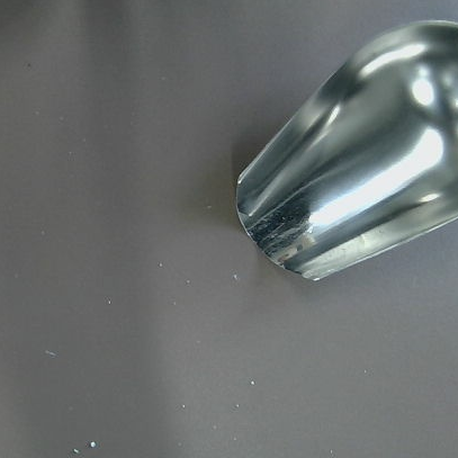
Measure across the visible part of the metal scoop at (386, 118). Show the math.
Physical size ≈ 9.8 cm
Opposite edges: (346, 60), (455, 219)
Apparent size = √((455 - 346)² + (219 - 60)²) = 193 px
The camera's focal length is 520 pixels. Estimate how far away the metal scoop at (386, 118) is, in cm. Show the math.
Depth = focal length · physical size / apparent size = 520 · 9.8 / 193 = 26.4 cm
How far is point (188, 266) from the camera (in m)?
0.302
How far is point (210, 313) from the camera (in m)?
0.303
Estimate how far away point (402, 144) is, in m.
0.265
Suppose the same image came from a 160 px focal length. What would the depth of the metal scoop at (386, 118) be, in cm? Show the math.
Depth = focal length · physical size / apparent size = 160 · 9.8 / 193 = 8.1 cm
